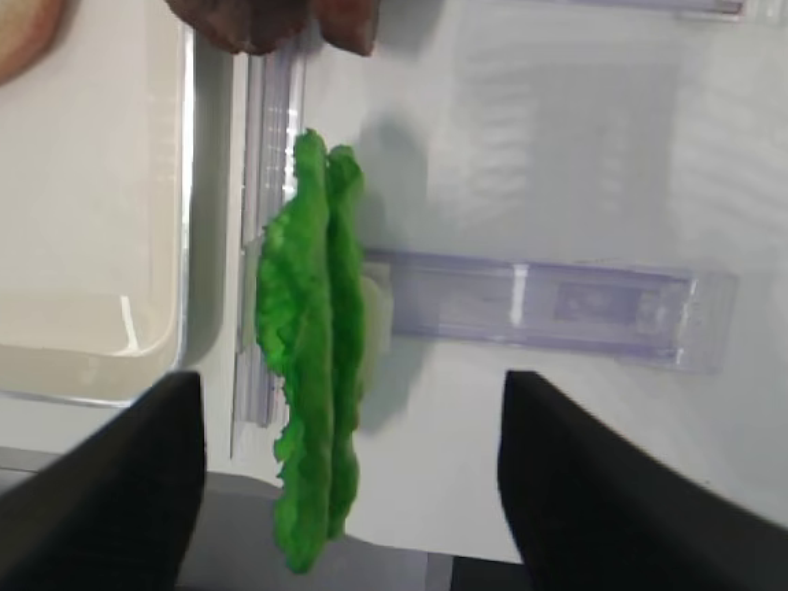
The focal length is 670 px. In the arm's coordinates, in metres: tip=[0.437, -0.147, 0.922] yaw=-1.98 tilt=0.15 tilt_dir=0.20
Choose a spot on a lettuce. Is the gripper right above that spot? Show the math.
Lettuce: pixel (314, 342)
Where the gripper would land: (367, 327)
Offset right in the image ≈ -0.010 m
Offset up in the image ≈ 0.005 m, after correcting for the viewing angle (in raw pixels, the point is below the landing spot)
Image right, in the arm's axes = (cos(yaw), sin(yaw)) = (cos(-1.98), sin(-1.98)) = (-0.398, -0.917)
Image up, in the arm's axes = (-sin(yaw), cos(yaw)) = (0.917, -0.398)
Move = offset right × image right + offset up × image up = -0.010 × (-0.398, -0.917) + 0.005 × (0.917, -0.398) = (0.009, 0.007) m
Target = tip + move = (0.437, -0.147) + (0.009, 0.007) = (0.446, -0.140) m
Distance to move = √(0.009² + 0.007²) = 0.011 m
Lined up (within 0.02 m)? 0.011 < 0.02, so yes
